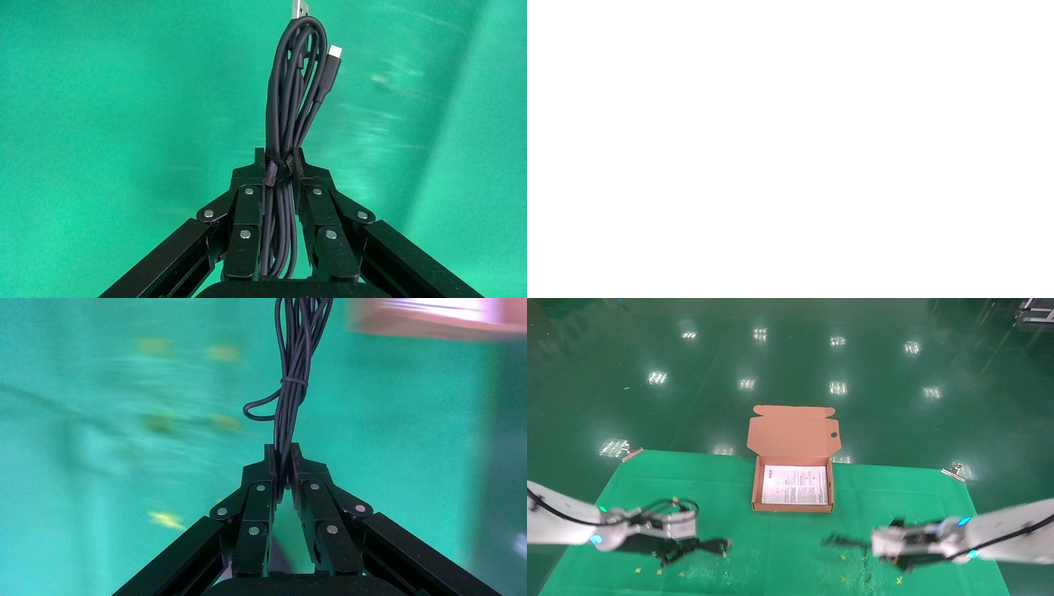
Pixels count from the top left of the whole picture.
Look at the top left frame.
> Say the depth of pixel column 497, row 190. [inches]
8.2 in
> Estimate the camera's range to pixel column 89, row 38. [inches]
10.0 in
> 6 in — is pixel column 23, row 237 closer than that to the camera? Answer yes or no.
no
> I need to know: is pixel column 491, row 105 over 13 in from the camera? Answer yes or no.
no
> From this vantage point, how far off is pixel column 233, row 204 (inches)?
4.6 in
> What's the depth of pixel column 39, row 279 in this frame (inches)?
11.9 in
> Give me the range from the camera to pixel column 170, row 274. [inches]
3.3 in
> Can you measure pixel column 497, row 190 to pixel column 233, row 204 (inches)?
8.5 in
